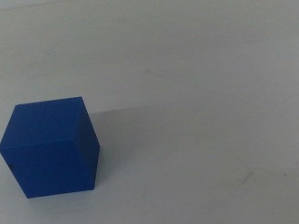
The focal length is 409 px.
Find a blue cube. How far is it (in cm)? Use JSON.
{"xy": [51, 148], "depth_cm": 27.7}
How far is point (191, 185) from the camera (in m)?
0.303
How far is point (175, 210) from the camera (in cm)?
28.6
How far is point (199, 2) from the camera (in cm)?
54.9
